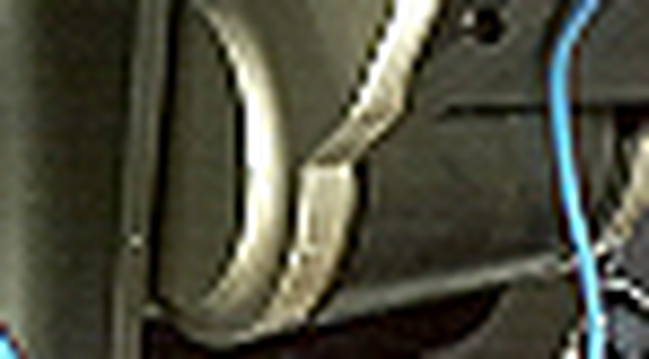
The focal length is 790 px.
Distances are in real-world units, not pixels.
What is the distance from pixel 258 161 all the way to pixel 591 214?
13.7cm

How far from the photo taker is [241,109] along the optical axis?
214 mm

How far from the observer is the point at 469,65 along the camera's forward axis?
0.19 meters

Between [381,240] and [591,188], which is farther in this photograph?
[591,188]

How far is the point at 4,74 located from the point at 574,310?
35.7 cm

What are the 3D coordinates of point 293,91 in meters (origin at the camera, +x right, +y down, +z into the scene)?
(-0.009, -0.023, 0.209)

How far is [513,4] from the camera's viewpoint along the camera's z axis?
176 mm

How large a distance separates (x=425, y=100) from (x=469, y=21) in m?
0.02

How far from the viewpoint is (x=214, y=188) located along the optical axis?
8.84 inches

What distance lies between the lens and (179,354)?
0.31m

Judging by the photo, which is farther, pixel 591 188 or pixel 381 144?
pixel 591 188

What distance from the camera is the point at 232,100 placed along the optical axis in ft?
0.71

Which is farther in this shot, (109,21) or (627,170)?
(627,170)

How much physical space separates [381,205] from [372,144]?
2.0cm

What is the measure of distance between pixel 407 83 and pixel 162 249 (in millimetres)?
101

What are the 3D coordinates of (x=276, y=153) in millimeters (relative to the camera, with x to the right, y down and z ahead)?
(-13, -7, 211)

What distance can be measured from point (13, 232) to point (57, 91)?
0.162ft

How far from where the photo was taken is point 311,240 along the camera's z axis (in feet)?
0.71

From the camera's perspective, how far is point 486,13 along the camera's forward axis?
7.12 inches

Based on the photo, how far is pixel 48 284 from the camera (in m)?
0.25

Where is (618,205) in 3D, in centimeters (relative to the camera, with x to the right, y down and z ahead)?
(10.4, 1.0, 29.7)
